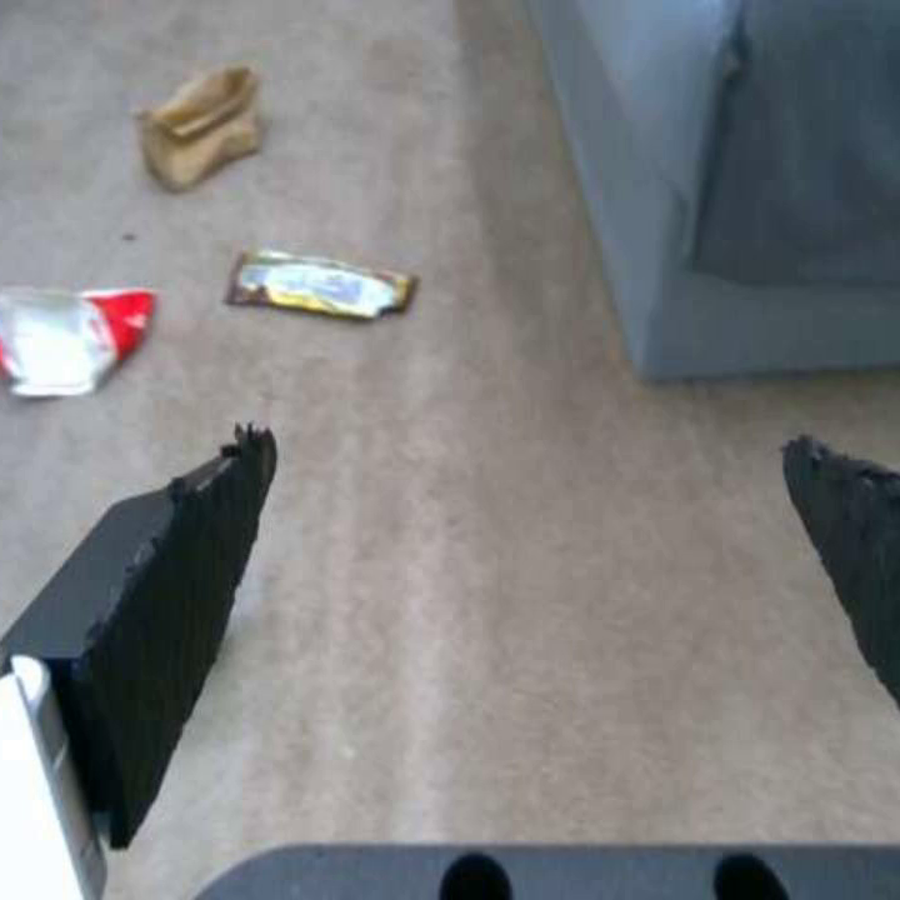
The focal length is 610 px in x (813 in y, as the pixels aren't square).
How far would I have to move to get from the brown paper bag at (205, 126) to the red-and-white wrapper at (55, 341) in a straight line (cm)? Just about 32.3 centimetres.
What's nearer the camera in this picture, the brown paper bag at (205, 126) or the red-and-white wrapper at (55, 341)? The closer one is the red-and-white wrapper.
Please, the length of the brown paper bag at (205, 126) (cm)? 16.1 centimetres or so.
